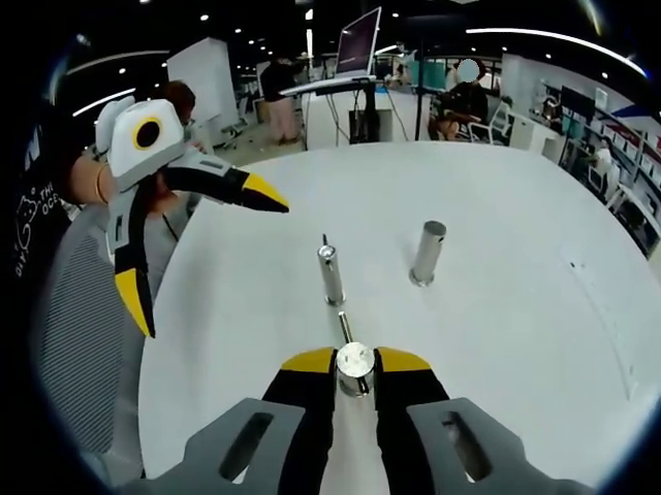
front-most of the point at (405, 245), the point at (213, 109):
point at (405, 245)
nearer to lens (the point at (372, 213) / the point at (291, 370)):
point at (291, 370)
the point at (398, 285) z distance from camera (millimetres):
206
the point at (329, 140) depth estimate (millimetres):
1839
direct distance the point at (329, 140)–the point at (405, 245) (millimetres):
1906
